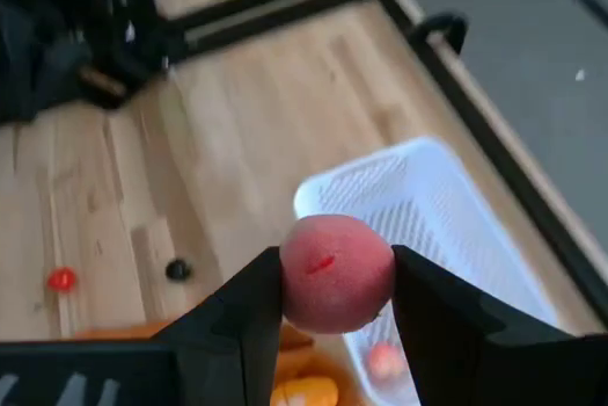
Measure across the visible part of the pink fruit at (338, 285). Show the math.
True size ≈ 3.1 cm
Endpoints: (334, 214), (341, 332)
Size in pixels = sqrt((341 - 334)^2 + (332 - 214)^2) = 118 px
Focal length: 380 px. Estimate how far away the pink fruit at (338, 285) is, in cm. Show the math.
Distance = focal length * true size / size in pixels = 380 * 3.1 / 118 = 10.0 cm
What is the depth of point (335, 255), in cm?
9.3
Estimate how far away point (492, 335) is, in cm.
5.9
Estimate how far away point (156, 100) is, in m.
0.50
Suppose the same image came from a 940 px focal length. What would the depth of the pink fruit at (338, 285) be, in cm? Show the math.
Distance = focal length * true size / size in pixels = 940 * 3.1 / 118 = 24.7 cm
